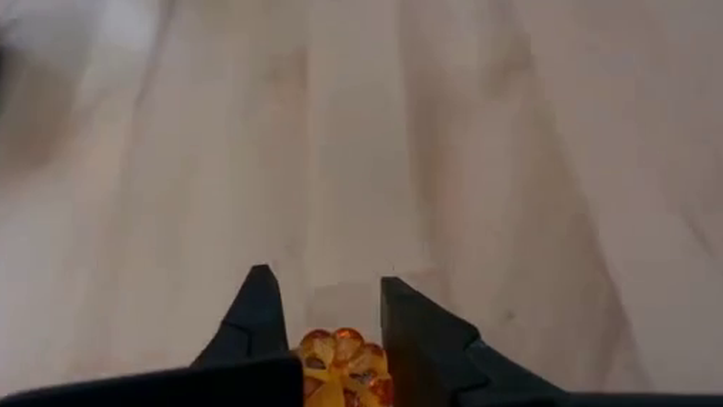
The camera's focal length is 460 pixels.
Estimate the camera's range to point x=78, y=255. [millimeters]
193 mm
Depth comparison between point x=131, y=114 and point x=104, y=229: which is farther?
point x=131, y=114
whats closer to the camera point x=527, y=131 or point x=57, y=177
point x=527, y=131
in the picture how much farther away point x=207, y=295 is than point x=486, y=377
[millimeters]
100 mm
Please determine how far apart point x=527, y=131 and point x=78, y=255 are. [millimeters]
193 mm
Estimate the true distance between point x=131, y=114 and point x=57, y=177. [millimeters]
50 mm
